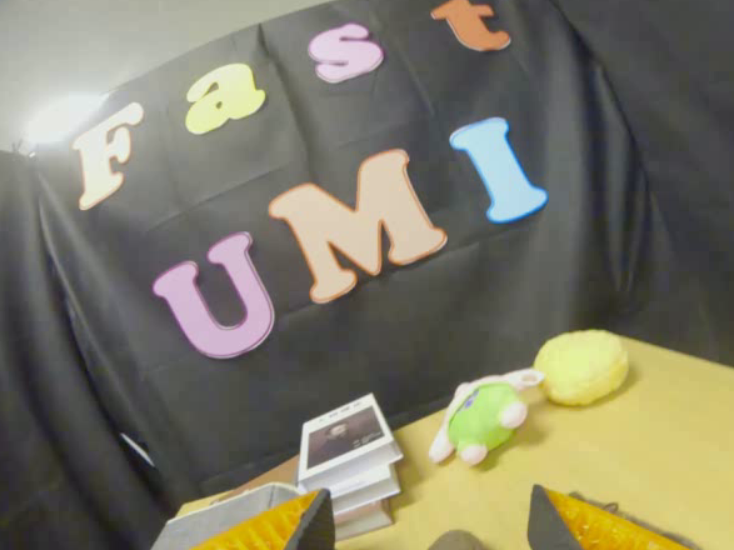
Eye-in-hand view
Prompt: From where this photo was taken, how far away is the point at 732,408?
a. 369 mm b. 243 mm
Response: a

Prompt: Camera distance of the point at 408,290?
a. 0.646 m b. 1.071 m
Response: b

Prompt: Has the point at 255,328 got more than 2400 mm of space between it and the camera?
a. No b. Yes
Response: a

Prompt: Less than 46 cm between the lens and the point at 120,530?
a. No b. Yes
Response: a

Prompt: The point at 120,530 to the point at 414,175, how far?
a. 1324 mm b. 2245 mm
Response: a

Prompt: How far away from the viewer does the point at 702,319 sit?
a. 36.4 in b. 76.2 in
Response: a

